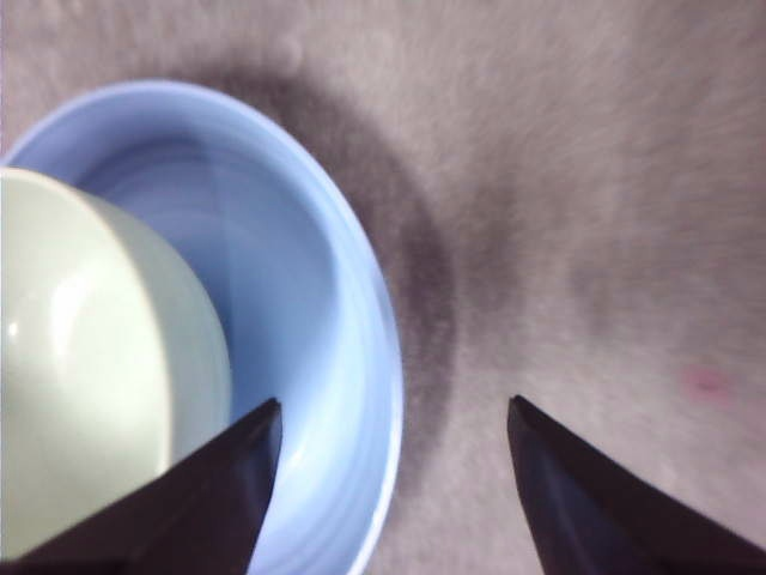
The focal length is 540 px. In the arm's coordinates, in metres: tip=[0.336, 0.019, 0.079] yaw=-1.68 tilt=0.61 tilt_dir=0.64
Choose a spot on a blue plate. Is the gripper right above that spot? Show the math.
Blue plate: pixel (324, 300)
Going straight down, the gripper lands at: (464, 389)
Gap right in the picture ~ -0.050 m
Gap up in the picture ~ 0.029 m
Picture right, in the arm's axes = (cos(yaw), sin(yaw)) = (cos(-1.68), sin(-1.68)) = (-0.109, -0.994)
Picture up, in the arm's axes = (-sin(yaw), cos(yaw)) = (0.994, -0.109)
Move = gap right * picture right + gap up * picture up = -0.050 * (-0.109, -0.994) + 0.029 * (0.994, -0.109) = (0.034, 0.047) m
Target = tip + move = (0.336, 0.019) + (0.034, 0.047) = (0.370, 0.066) m
Distance to move = sqrt(0.034**2 + 0.047**2) = 0.058 m
Lined up (within 0.02 m)? 0.058 >= 0.02, so no
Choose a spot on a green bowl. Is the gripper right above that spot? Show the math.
Green bowl: pixel (85, 358)
Going straight down, the gripper lands at: (464, 389)
Gap right in the picture ~ -0.145 m
Gap up in the picture ~ 0.005 m
Picture right, in the arm's axes = (cos(yaw), sin(yaw)) = (cos(-1.68), sin(-1.68)) = (-0.109, -0.994)
Picture up, in the arm's axes = (-sin(yaw), cos(yaw)) = (0.994, -0.109)
Move = gap right * picture right + gap up * picture up = -0.145 * (-0.109, -0.994) + 0.005 * (0.994, -0.109) = (0.021, 0.144) m
Target = tip + move = (0.336, 0.019) + (0.021, 0.144) = (0.357, 0.163) m
Distance to move = sqrt(0.021**2 + 0.144**2) = 0.146 m
Lined up (within 0.02 m)? 0.146 >= 0.02, so no
